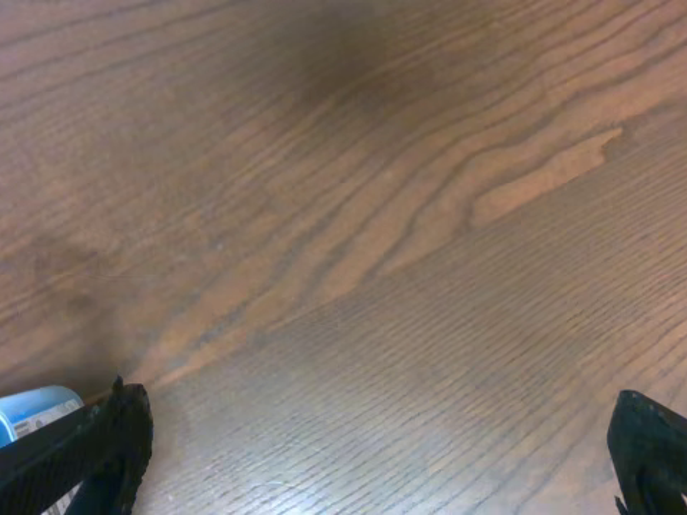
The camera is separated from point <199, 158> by 30.1 centimetres.
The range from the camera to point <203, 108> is 30.4 centimetres.
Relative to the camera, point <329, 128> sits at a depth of 30.2 centimetres.
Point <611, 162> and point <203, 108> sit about 27.2 centimetres from each other.
